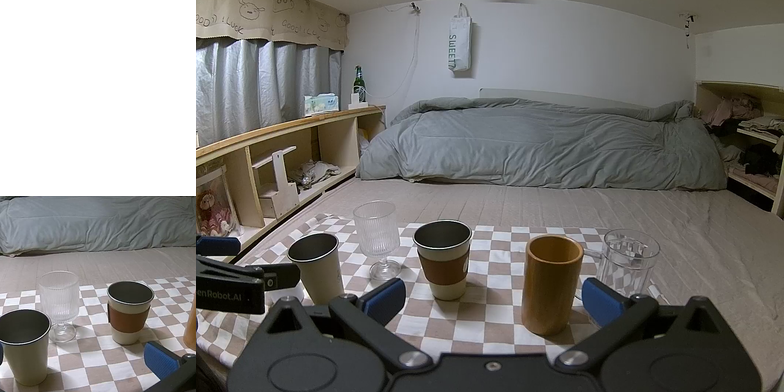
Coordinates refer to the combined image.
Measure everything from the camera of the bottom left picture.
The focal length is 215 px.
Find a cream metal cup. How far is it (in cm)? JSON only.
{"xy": [24, 346], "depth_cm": 25.8}
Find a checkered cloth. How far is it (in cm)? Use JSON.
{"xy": [88, 367], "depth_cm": 34.9}
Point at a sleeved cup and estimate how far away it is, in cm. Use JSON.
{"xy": [128, 313], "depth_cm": 34.9}
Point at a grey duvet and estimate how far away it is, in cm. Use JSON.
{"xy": [103, 224], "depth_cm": 112.9}
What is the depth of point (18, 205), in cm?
111.4
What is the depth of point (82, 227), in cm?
110.5
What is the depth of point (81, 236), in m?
1.103
